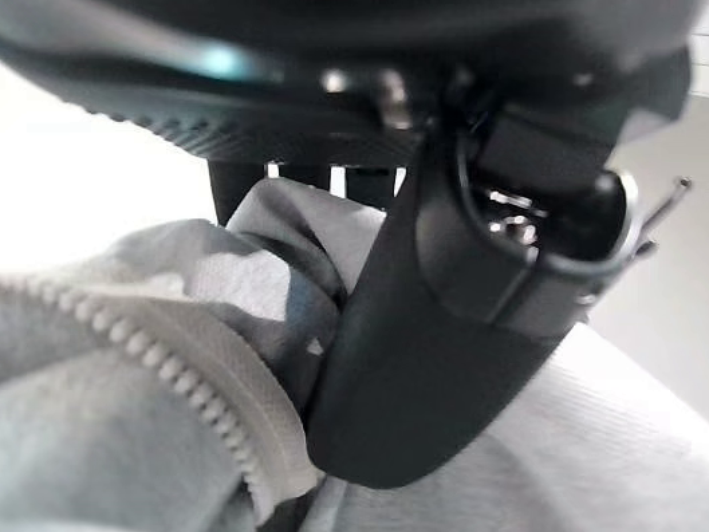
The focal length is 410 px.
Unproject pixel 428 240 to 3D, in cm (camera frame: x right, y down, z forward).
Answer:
(1.0, -0.3, 5.7)

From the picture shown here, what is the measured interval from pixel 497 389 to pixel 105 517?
6.4cm

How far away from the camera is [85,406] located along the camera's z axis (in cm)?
6.2

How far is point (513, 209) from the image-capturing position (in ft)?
0.193

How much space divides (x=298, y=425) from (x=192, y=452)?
20mm

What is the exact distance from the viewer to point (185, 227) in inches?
3.49

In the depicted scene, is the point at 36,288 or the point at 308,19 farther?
the point at 36,288

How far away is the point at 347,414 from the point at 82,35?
0.066 metres

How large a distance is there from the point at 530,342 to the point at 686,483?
37mm

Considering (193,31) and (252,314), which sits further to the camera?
(252,314)

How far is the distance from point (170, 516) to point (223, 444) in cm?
1.3

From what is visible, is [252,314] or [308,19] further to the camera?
[252,314]

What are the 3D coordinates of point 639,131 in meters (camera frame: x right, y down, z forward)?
(0.037, -0.017, 0.056)

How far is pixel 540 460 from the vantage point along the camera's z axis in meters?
0.073

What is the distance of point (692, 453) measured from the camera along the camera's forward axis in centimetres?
6.7

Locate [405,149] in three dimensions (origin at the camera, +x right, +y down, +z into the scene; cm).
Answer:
(0.9, -2.0, 7.1)

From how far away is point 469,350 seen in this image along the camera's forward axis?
0.204 feet

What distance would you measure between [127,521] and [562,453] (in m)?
0.073

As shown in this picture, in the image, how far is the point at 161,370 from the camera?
0.067 metres

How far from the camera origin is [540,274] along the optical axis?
0.173 feet

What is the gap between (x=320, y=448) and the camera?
2.99 inches
